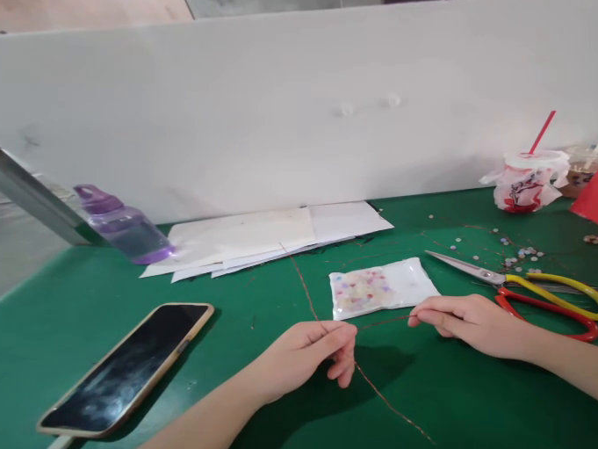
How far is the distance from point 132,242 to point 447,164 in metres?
0.610

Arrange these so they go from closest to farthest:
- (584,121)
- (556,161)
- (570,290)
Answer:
(570,290) → (556,161) → (584,121)

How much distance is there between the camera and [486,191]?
53.5 centimetres

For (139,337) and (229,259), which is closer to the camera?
(139,337)

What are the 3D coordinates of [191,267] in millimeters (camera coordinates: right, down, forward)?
(-170, 95, 525)

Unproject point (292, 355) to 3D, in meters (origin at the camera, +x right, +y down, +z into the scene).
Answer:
(-0.004, 0.151, 0.248)

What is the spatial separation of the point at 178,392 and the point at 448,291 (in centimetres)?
32.8

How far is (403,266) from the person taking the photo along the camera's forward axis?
379 millimetres

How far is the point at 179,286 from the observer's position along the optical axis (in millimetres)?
483

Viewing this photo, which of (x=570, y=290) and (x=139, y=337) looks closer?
(x=570, y=290)

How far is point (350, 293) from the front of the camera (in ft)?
1.192

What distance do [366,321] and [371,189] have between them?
0.383m

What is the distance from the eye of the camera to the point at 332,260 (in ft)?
1.458

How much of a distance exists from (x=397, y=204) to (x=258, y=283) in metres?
0.347

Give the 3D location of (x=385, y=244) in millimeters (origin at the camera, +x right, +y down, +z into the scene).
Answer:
(147, 45, 450)

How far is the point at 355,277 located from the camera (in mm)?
390

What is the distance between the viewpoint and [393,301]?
1.077ft

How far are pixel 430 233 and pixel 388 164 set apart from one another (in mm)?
232

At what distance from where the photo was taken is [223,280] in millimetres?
470

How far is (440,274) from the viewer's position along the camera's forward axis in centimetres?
34.7

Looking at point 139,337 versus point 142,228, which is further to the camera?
point 142,228

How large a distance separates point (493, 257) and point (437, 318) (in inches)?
7.73

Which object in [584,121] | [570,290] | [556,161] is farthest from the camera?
[584,121]
